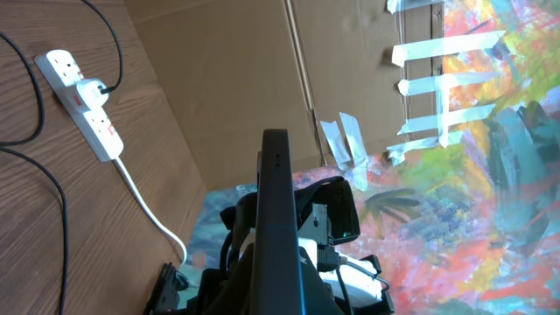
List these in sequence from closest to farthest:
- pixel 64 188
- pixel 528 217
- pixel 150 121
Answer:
pixel 64 188 < pixel 150 121 < pixel 528 217

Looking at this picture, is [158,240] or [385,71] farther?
[385,71]

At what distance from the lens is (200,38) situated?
830 mm

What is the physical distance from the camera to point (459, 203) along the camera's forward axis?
3.695ft

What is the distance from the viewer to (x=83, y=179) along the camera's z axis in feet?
1.620

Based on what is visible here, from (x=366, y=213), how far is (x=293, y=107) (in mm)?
537

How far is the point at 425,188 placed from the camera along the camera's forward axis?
1090 millimetres

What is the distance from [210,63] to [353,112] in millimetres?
480

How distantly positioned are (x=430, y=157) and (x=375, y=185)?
219 mm

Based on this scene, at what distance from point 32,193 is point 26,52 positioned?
228 mm

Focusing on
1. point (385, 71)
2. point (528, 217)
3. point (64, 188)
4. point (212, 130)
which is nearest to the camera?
point (64, 188)

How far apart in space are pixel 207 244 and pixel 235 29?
2.783 feet

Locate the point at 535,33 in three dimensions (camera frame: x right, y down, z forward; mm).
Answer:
(763, -373, 846)

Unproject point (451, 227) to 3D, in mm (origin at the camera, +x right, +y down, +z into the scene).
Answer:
(716, 288, 1180)

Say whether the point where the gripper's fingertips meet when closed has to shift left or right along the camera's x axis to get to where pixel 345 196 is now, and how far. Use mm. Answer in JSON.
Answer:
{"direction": "right", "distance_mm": 60}

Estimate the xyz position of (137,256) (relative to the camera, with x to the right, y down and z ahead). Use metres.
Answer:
(-0.297, 0.205, 0.587)

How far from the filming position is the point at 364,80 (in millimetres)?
888

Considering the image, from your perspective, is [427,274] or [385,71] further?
[427,274]

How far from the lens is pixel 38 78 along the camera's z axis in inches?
17.82

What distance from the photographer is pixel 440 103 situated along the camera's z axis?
931 mm

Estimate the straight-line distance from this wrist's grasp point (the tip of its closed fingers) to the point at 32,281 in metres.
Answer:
0.449

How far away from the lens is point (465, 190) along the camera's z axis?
109.8cm

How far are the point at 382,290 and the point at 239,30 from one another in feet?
2.443

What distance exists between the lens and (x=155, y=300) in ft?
1.900

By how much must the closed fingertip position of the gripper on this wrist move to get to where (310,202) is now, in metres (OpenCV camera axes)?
(0.029, 0.008, 0.172)

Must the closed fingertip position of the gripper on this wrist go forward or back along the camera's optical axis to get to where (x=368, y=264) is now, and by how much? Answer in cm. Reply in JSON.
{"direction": "forward", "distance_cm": 36.6}

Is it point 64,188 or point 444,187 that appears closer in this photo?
point 64,188
